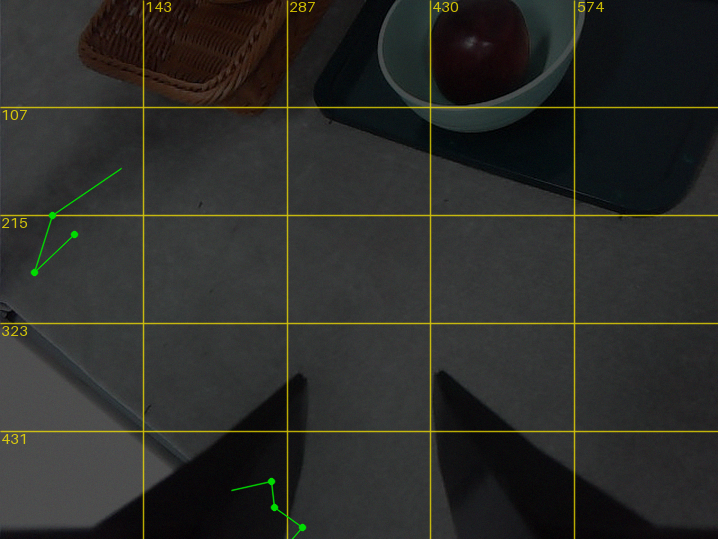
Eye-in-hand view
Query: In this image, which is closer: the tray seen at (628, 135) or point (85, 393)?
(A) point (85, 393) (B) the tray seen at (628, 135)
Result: (B)
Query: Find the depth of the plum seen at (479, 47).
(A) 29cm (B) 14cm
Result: (A)
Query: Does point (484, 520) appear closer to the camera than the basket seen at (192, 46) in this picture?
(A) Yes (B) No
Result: (A)
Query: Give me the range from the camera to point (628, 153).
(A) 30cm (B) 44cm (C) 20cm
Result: (A)
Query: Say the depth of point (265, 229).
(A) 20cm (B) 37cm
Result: (B)
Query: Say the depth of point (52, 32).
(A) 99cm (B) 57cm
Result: (B)
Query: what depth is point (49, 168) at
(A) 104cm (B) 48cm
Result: (B)
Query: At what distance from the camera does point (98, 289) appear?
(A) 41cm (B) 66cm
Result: (A)
